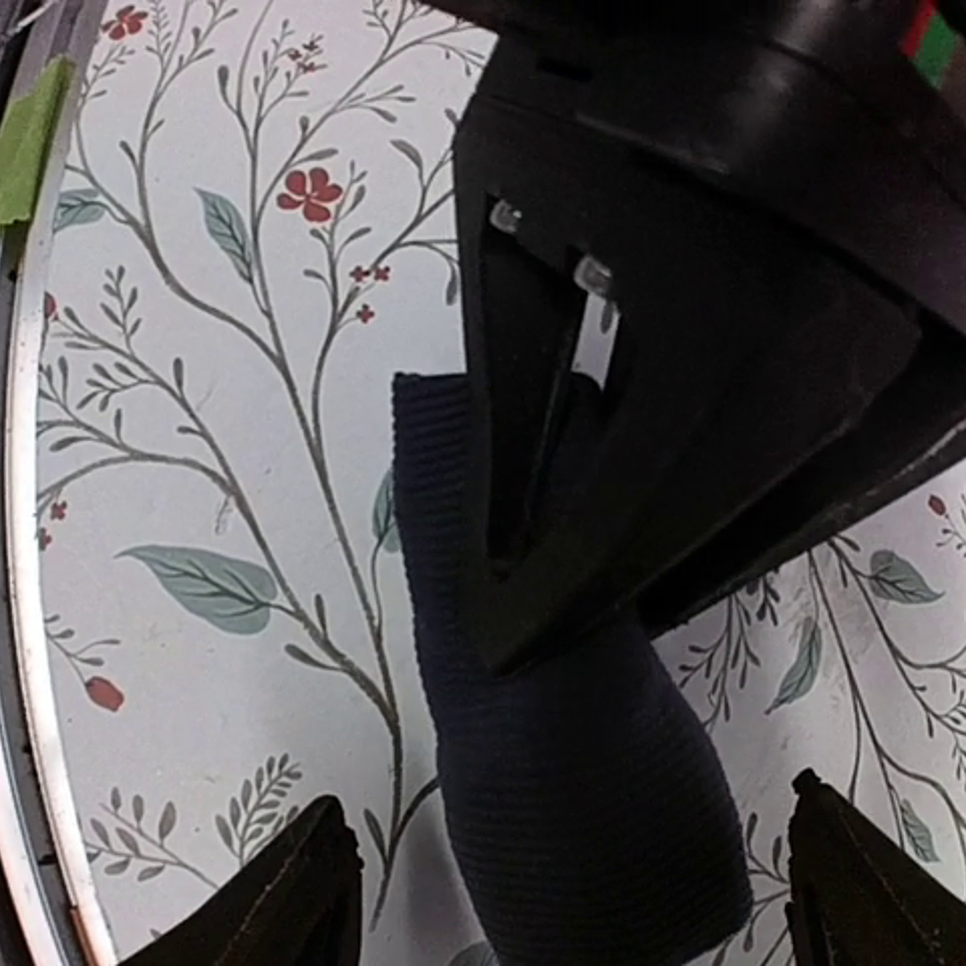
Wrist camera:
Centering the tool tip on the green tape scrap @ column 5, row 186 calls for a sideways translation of 155 mm to the left.
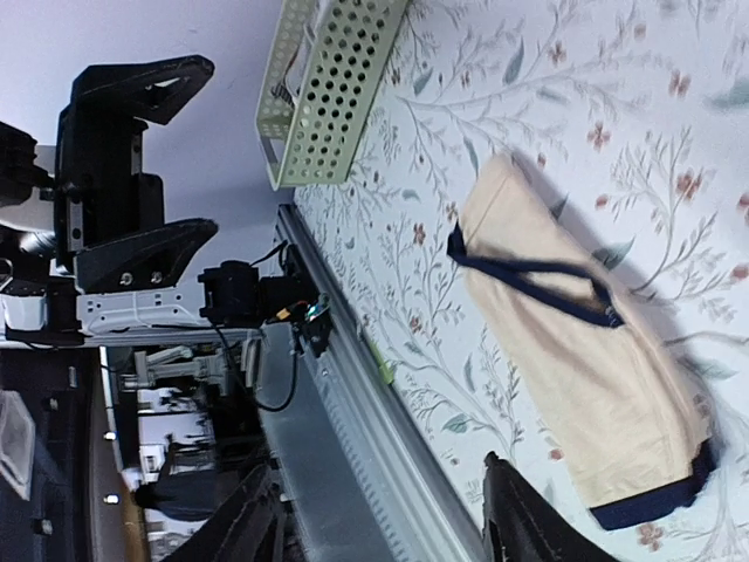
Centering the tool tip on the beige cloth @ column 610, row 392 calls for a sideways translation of 111 mm to the right.
